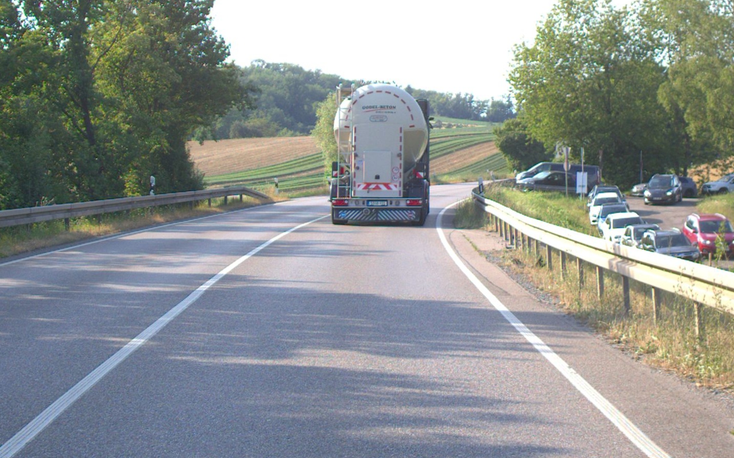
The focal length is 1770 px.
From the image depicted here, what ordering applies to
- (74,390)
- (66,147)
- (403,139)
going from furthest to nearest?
(66,147)
(403,139)
(74,390)

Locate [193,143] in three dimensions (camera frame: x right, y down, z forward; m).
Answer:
(-6.82, -3.34, 69.33)

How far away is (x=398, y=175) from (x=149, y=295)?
79.5 ft

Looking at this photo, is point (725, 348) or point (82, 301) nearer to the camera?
point (725, 348)

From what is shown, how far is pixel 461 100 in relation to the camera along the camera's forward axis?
46.1m

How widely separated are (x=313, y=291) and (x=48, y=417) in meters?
12.3

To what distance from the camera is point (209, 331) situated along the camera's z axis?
1754 cm

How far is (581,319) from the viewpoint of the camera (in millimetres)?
19605

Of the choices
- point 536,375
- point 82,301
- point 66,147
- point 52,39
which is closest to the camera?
point 536,375

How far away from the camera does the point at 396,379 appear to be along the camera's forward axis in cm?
1364

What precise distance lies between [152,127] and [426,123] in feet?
73.8

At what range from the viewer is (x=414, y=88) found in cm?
4669

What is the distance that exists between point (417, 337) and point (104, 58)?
1630 inches

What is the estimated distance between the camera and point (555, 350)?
52.4ft

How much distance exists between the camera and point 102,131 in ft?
195

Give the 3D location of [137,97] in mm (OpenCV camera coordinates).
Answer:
(-8611, -4882, 66101)

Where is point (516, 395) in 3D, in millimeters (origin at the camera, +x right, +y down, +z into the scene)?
(1068, 1185, 12674)

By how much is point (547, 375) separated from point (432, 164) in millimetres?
36408

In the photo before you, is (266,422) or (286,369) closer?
(266,422)

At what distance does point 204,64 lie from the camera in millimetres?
68480

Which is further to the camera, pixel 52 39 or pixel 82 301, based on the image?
pixel 52 39

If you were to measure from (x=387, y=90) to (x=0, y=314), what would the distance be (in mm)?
28229

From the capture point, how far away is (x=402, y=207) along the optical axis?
151 ft
